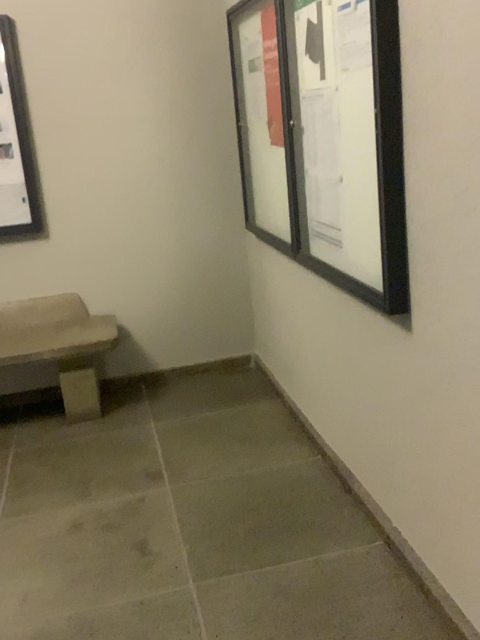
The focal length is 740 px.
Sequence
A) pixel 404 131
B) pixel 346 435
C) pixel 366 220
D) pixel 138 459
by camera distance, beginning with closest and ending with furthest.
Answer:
pixel 404 131 < pixel 366 220 < pixel 346 435 < pixel 138 459

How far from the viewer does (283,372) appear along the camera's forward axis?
379 centimetres

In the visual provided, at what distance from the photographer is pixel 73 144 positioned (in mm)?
3963

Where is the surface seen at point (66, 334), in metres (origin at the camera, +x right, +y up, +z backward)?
(-0.92, -0.08, -3.89)

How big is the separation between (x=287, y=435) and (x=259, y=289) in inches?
36.7

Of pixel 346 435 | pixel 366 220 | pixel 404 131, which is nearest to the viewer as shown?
pixel 404 131

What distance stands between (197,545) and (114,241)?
200 cm

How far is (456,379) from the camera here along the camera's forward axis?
6.39 ft

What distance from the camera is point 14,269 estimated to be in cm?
407

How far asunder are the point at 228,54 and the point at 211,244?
1073 millimetres

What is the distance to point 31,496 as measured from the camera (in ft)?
10.3

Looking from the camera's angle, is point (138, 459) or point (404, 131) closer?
point (404, 131)

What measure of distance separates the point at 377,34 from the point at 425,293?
0.73 metres

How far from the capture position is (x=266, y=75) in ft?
11.3

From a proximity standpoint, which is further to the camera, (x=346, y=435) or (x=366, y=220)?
(x=346, y=435)

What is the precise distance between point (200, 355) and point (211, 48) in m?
1.78

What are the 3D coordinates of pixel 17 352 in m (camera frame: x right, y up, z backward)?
(-1.12, -0.16, -3.70)

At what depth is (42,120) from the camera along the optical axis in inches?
153

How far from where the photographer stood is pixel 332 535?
2.68m

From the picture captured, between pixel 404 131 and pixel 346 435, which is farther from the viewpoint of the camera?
pixel 346 435

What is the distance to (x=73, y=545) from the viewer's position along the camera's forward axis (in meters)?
2.76

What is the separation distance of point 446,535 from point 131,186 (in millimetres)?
2649

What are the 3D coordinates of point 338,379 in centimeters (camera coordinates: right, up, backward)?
(39, -23, -293)
